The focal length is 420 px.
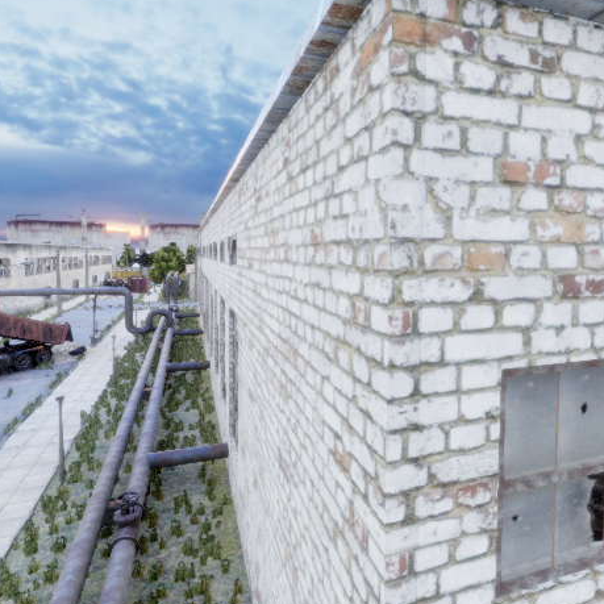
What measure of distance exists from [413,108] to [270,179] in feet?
16.0

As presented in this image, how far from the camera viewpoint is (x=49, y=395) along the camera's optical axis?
2766cm

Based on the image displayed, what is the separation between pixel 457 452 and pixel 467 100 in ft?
9.58

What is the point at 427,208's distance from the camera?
3.24 m

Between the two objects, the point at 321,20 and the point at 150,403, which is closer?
the point at 321,20

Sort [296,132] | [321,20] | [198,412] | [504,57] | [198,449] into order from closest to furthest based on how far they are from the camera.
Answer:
[504,57], [321,20], [296,132], [198,449], [198,412]

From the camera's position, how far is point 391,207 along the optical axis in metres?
3.16

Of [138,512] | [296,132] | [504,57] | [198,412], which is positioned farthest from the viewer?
[198,412]

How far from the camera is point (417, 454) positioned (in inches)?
137

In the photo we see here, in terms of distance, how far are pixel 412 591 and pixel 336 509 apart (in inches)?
47.1

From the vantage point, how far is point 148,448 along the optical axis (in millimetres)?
17383

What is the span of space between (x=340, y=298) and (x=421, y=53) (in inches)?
90.6

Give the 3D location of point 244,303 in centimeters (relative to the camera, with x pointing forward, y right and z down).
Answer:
(1178, -156, 0)

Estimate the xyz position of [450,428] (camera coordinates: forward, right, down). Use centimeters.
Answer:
(353, 126, 105)

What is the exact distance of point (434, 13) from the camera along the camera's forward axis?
3.07 m

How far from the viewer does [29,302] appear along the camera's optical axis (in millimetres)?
62148

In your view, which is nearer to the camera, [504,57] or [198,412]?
[504,57]

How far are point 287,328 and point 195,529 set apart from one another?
10.8 m

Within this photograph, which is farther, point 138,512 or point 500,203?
point 138,512

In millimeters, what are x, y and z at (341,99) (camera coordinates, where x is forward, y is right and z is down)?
(4063, 401, -2030)

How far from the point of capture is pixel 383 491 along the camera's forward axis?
11.4 feet

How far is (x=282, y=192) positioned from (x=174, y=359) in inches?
1207

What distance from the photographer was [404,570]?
140 inches
